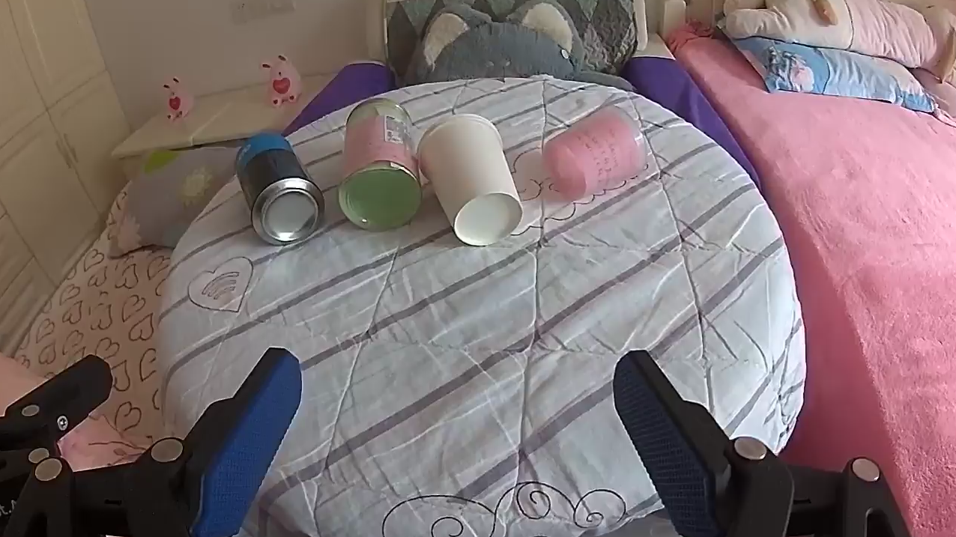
Cropping away the half of the image without the plush toy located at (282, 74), which half would be kept, right or left?
(A) right
(B) left
B
If this photo were mirrored left-to-right, would the white paper cup located at (461, 156) then appear to the right of the plush toy?
(A) yes
(B) no
B
If they were matching objects, which would take up fewer pixels in this wrist-camera shot, the plush toy or the pink cup located at (598, 152)?
(A) the plush toy
(B) the pink cup
A
Calling sorted(objects, key=lambda o: o.y) on pixel coordinates with y pointing down, which is last, the plush toy or the white paper cup located at (461, 156)?
(A) the plush toy
(B) the white paper cup
B
